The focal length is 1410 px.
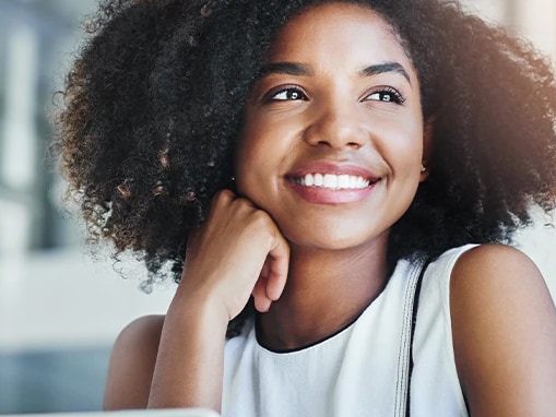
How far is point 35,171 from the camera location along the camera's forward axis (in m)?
3.11

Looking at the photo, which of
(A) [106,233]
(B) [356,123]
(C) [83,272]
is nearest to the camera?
(B) [356,123]

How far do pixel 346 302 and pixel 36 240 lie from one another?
1.86m

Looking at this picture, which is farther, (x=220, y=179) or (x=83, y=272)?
(x=83, y=272)

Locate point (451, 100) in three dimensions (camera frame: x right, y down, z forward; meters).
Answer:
(0.17, -0.10, 1.39)

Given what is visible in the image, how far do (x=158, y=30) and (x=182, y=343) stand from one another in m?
0.35

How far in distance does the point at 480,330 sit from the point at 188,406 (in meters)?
0.25

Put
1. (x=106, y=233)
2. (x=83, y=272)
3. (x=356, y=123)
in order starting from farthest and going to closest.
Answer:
(x=83, y=272) > (x=106, y=233) > (x=356, y=123)

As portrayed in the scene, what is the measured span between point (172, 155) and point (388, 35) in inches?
9.2

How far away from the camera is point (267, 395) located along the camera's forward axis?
50.1 inches

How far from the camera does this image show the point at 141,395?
1.38 meters

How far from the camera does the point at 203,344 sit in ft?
3.86

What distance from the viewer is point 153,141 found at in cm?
135

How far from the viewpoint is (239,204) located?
130 cm

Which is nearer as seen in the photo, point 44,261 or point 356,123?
point 356,123

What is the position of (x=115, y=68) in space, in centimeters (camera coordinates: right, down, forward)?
(-16, -14, 141)

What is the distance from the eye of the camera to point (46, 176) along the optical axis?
10.2ft

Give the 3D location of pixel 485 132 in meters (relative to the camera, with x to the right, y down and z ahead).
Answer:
(0.20, -0.07, 1.40)

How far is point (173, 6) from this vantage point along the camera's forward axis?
4.51 feet

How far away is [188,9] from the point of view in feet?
4.39

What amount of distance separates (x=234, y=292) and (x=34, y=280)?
1896 millimetres

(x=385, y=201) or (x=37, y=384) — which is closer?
(x=385, y=201)

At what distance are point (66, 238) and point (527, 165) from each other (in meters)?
1.75
